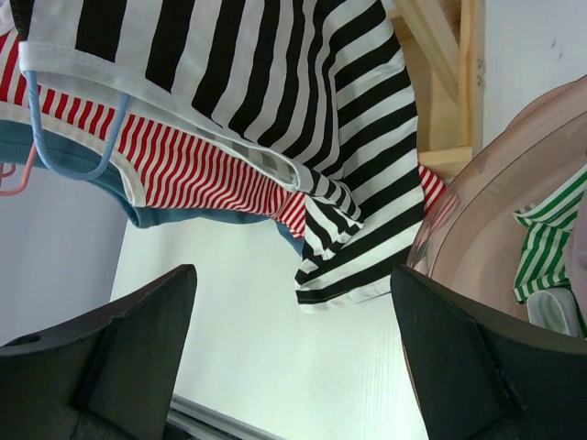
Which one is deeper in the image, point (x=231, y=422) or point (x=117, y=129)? point (x=231, y=422)
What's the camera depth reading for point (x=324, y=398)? around 0.465m
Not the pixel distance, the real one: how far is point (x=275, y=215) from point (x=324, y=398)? around 0.252m
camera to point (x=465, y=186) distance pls around 0.313m
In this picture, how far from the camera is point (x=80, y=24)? around 0.177m
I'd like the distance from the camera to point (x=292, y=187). around 0.255m
